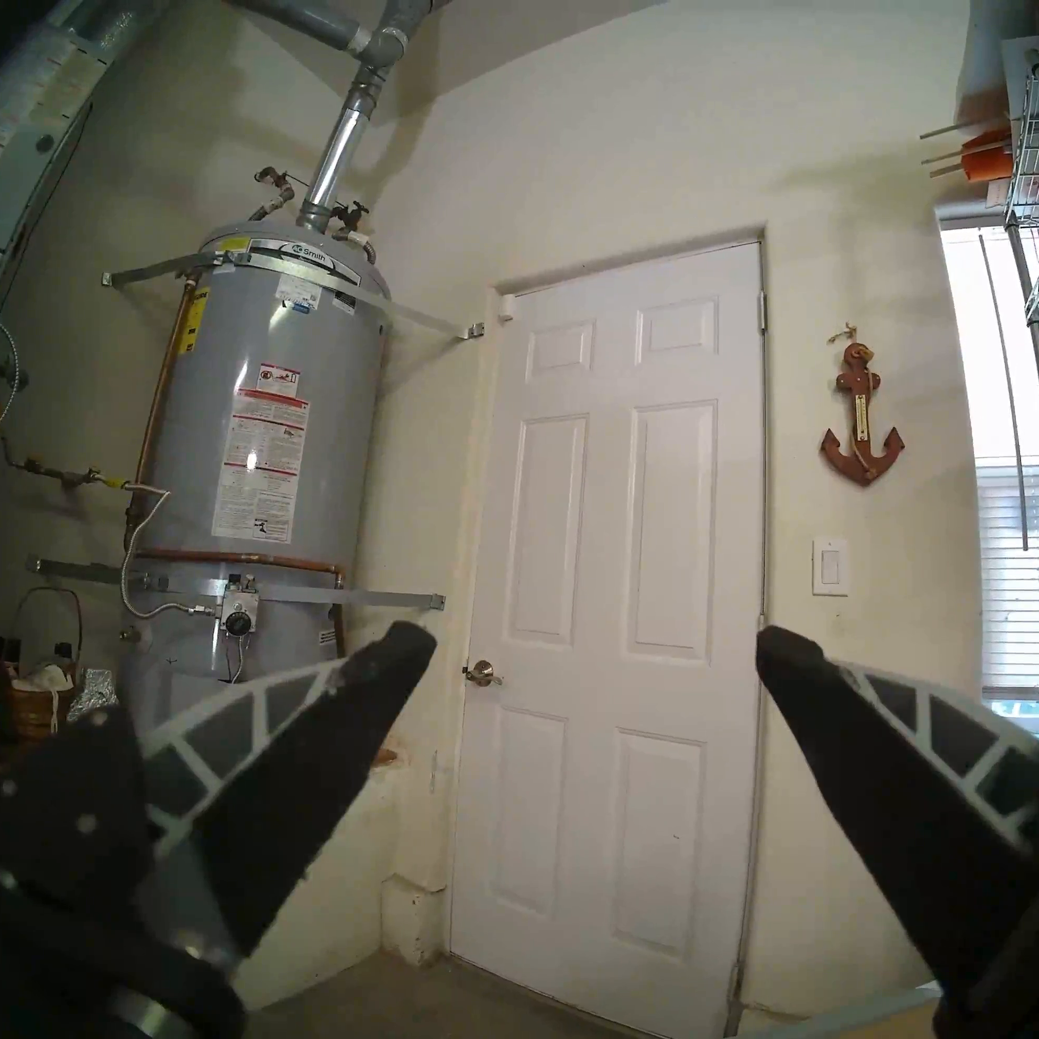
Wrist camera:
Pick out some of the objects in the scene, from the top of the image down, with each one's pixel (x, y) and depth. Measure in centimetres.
1. orange plastic object: [978, 164]; 86.7 cm
2. gray water heater: [260, 449]; 122.4 cm
3. brown anchor decoration: [862, 467]; 102.4 cm
4. white light switch: [831, 564]; 103.8 cm
5. white door: [607, 781]; 120.0 cm

